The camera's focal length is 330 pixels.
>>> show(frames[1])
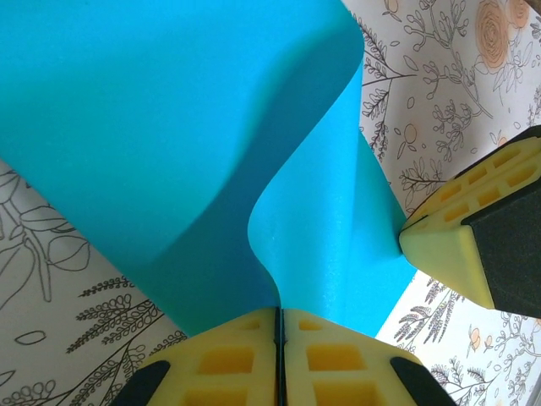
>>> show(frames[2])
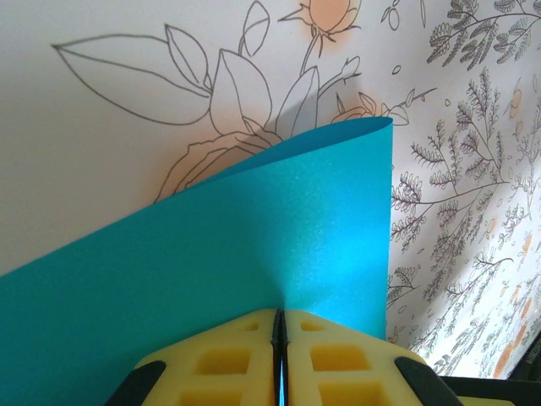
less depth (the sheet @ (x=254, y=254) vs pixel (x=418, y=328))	The sheet @ (x=254, y=254)
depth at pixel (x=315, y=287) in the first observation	11.5 cm
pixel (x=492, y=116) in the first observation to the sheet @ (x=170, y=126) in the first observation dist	19.0 cm
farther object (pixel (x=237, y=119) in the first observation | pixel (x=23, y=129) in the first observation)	Pixel (x=237, y=119) in the first observation
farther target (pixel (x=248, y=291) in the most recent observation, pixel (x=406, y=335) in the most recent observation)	Pixel (x=406, y=335) in the most recent observation
